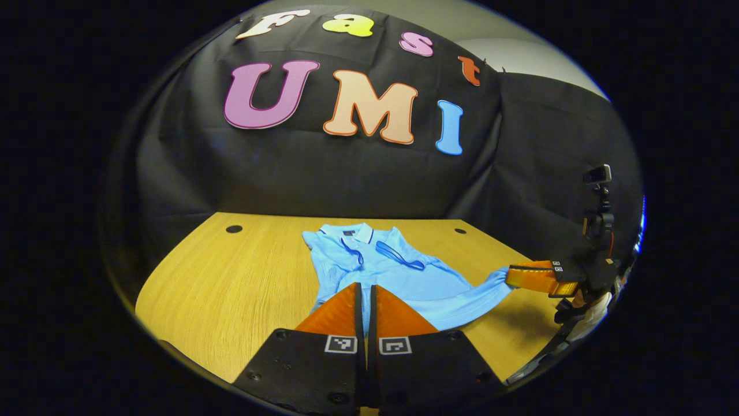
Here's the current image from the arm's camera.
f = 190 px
- How far is pixel (328, 144) from where the picture was taken, in centimeters?
- about 54.5cm
- Need depth of pixel (502, 140) from the camera. (in centimeters)
- about 70.7cm
- Estimate the real-world distance between pixel (406, 94) and pixel (502, 140). (in centimeters)
- about 58.2cm
- Which one is closer to the lens, pixel (406, 94) or pixel (394, 314), in this image?
- pixel (394, 314)
- Depth to pixel (463, 227), please. (in centimeters)
- about 71.5cm
- I'm wondering how far pixel (441, 170) is from pixel (394, 314). (in centimeters)
- about 73.8cm
- Next: depth of pixel (441, 170) minus depth of pixel (365, 232). (in centimeters)
- about 16.2cm
